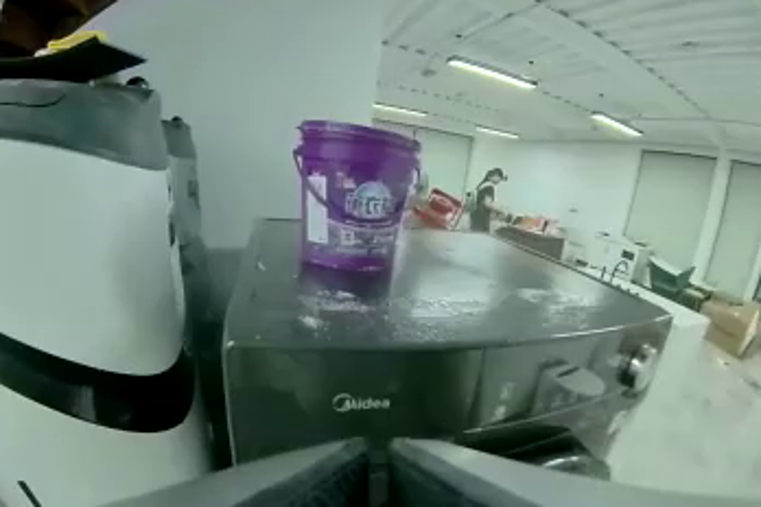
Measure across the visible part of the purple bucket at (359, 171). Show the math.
Physical size ~ 13.2 cm
Opposite edges: (302, 188), (403, 208)
Size in the image = sqrt((403 - 302)**2 + (208 - 188)**2) = 103 px
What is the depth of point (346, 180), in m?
0.384
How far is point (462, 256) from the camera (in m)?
0.581
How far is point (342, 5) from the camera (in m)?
1.390
